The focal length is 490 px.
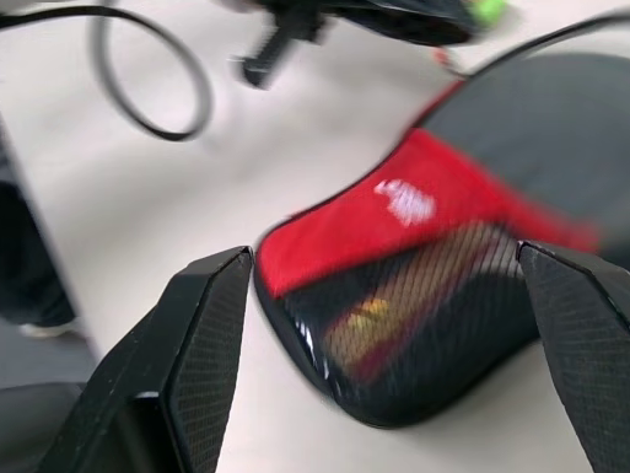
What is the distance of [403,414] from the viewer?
0.654 feet

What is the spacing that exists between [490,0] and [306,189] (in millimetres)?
190

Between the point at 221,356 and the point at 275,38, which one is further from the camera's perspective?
the point at 275,38

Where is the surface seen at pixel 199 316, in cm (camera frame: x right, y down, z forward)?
(-1.7, 1.2, 7.3)

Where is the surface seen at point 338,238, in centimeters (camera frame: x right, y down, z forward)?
(1.2, 0.1, 23.8)

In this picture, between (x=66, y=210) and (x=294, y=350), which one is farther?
(x=66, y=210)

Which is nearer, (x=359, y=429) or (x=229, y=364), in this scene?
(x=229, y=364)

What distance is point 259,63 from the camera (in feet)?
0.785

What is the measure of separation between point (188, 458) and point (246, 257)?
44mm

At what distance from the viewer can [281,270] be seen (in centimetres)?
23.5

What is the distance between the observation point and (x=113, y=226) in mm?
303

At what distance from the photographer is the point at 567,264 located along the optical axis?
0.280 ft

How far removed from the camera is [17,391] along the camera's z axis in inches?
16.43

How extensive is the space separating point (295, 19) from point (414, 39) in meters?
0.063

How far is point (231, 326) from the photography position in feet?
0.293

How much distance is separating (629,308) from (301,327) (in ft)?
0.529

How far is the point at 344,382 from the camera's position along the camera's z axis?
202mm
